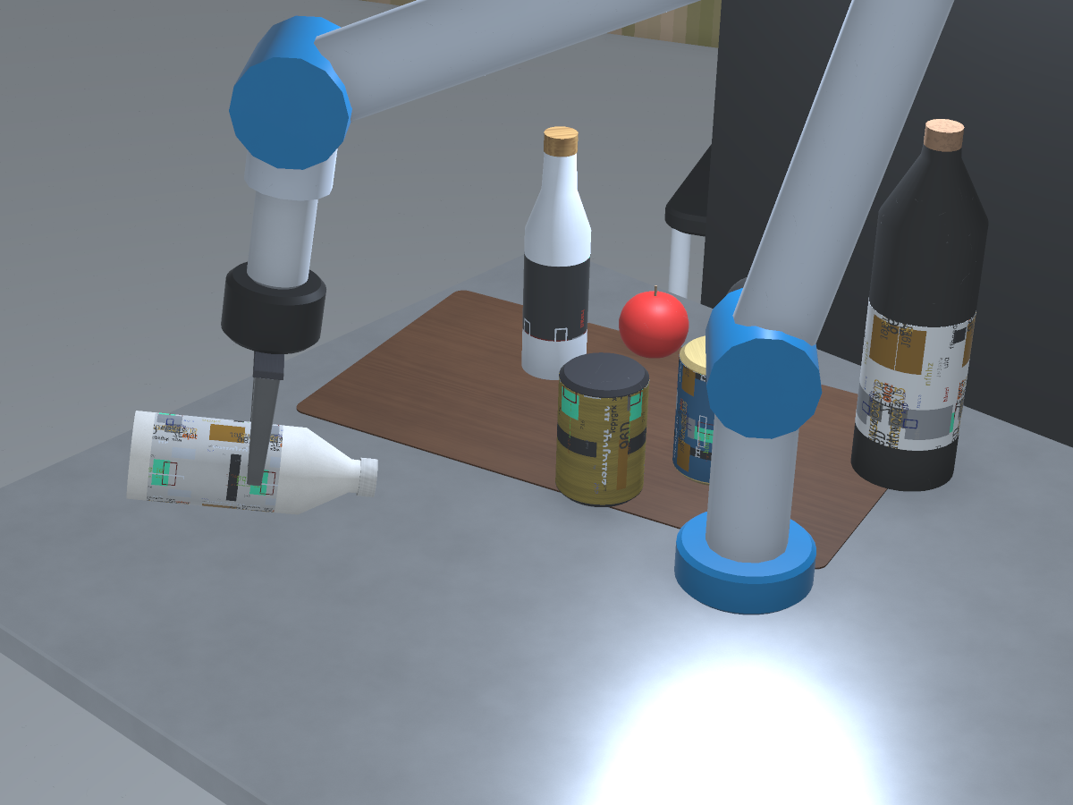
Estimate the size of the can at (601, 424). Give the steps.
Physical size ≈ 12.7 cm
Edges: (599, 506), (604, 353)
Apparent size = √((604 - 599)² + (506 - 353)²) = 153 px
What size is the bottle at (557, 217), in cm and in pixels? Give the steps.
Physical size ≈ 23.7 cm
Edges: (554, 379), (560, 126)
Apparent size = √((560 - 554)² + (379 - 126)²) = 253 px
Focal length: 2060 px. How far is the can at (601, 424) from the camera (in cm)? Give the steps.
Depth = focal length × physical size / apparent size = 2060 × 12.7 / 153 = 171.0 cm
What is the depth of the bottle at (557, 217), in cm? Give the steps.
Depth = focal length × physical size / apparent size = 2060 × 23.7 / 253 = 193.0 cm
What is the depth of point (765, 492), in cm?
154.5
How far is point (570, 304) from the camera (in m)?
1.87
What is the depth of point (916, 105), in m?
2.16
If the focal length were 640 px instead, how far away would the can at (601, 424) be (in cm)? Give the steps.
Depth = focal length × physical size / apparent size = 640 × 12.7 / 153 = 53.1 cm
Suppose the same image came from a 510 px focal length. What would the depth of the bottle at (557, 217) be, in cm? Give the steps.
Depth = focal length × physical size / apparent size = 510 × 23.7 / 253 = 47.8 cm
